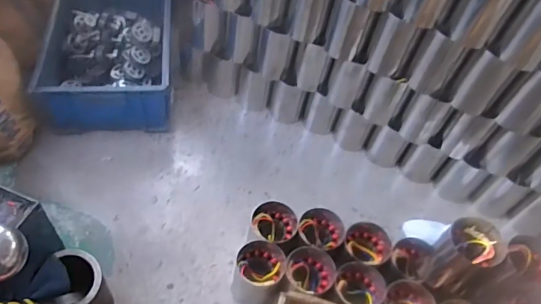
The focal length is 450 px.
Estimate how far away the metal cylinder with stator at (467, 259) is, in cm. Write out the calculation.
Endpoints: (420, 278), (499, 231)
Real size ≈ 16.6 cm
Size in pixels = √((499 − 420)² + (278 − 231)²) = 92 px
Depth = focal length × real size / size in pixels = 450 × 16.6 / 92 = 81.2 cm
